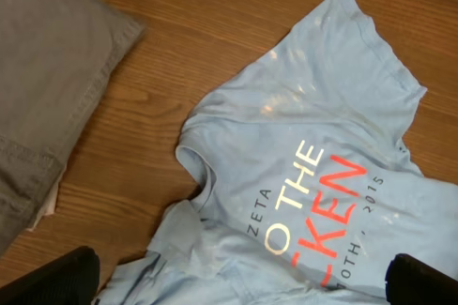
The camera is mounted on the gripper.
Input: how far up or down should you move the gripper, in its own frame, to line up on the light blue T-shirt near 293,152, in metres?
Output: 0.09 metres down
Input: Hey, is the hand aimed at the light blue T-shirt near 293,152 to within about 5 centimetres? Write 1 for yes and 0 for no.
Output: 0
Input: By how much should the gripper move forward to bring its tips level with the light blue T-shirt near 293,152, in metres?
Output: about 0.27 metres
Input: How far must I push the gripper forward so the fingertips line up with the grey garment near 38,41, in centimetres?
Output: about 21 centimetres
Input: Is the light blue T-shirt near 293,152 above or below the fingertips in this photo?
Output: above
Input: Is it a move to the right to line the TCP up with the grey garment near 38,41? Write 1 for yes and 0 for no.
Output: 0
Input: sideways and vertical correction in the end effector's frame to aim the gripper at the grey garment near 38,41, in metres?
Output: 0.18 metres left / 0.05 metres up
